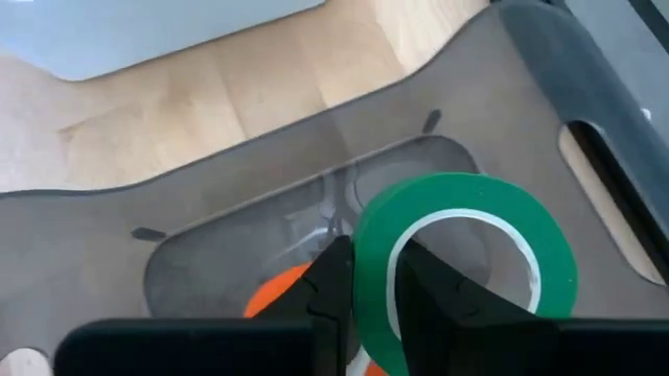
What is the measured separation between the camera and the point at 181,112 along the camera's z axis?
0.604ft

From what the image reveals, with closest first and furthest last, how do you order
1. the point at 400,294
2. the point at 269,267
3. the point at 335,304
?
1. the point at 335,304
2. the point at 400,294
3. the point at 269,267

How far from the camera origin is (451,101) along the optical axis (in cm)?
18.4

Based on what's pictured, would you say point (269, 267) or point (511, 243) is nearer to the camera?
point (511, 243)

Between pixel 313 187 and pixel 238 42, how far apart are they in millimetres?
97

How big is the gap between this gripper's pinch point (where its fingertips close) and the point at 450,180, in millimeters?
33

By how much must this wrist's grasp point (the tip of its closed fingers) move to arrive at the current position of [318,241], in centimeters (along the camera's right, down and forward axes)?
(-1.9, 0.8, 5.8)

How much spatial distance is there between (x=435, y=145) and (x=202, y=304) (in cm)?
14.2

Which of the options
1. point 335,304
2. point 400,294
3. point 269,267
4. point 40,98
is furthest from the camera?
point 40,98

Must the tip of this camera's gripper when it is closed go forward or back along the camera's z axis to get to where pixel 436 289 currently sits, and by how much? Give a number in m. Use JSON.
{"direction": "back", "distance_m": 0.042}

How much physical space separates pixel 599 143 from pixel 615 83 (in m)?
0.04

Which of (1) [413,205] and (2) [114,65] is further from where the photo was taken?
(2) [114,65]

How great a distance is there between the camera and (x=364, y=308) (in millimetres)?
90

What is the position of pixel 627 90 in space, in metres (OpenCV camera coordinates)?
(0.156, -0.053, 0.177)

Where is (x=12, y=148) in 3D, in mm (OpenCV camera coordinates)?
(-175, -22, 181)

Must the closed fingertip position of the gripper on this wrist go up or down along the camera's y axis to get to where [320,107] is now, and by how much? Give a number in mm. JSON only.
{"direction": "up", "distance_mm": 63}

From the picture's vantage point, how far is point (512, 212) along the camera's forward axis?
0.10 metres

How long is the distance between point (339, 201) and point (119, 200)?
114 millimetres

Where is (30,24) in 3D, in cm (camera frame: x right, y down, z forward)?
(-12.6, -6.8, 13.9)

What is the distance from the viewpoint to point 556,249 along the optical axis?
98mm

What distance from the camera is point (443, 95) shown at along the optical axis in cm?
18.4

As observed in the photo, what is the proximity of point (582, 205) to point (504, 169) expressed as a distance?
42 millimetres

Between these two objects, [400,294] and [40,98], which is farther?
[40,98]

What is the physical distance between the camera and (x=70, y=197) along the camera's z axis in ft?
0.57

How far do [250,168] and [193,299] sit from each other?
0.07 meters

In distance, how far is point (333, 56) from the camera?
7.51 inches

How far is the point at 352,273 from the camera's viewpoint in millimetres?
84
